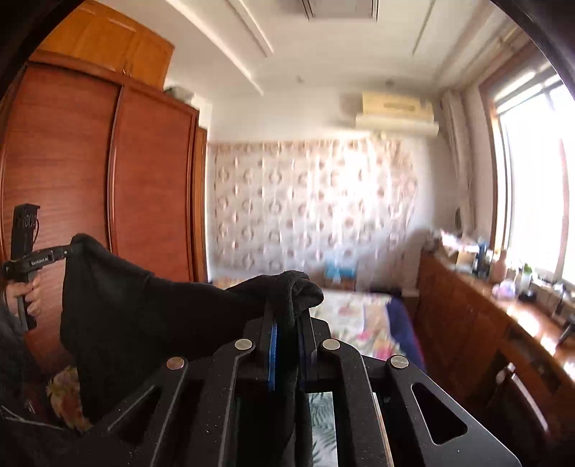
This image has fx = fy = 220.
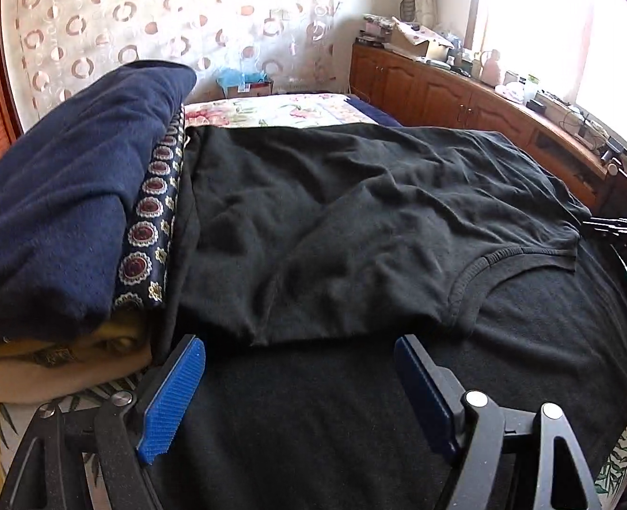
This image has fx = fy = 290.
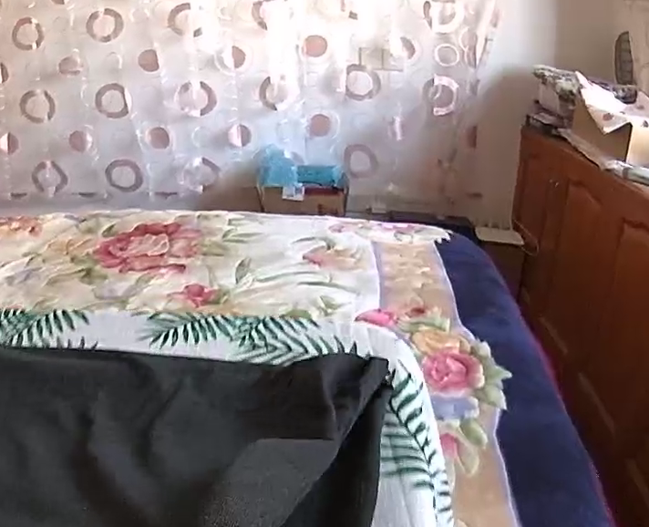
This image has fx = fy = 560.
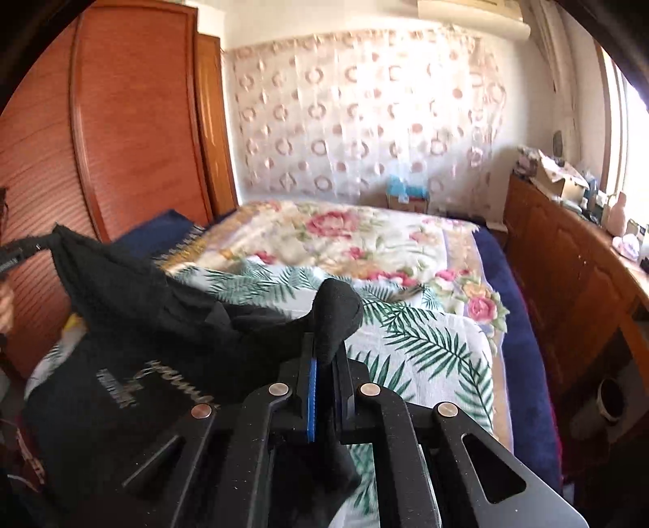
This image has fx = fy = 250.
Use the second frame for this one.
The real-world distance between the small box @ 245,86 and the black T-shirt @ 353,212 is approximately 1.7 m.
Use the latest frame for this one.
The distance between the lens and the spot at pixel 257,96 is 1.6 m.
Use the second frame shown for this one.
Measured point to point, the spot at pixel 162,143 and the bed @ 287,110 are 1.0 m apart.
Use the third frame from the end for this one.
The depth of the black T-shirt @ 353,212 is 0.2 m.
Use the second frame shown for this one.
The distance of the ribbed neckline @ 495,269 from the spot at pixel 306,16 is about 2.0 m.
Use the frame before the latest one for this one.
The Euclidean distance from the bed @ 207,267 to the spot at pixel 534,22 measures 1.6 m.
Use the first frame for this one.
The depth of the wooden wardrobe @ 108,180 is 0.8 m.
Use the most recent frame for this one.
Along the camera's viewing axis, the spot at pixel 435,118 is 1.4 m out.
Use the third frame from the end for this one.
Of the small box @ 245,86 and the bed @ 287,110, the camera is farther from the small box.
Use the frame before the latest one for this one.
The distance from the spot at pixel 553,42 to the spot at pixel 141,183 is 1.7 m.
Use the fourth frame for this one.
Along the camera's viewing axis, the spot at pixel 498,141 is 1.3 m out.
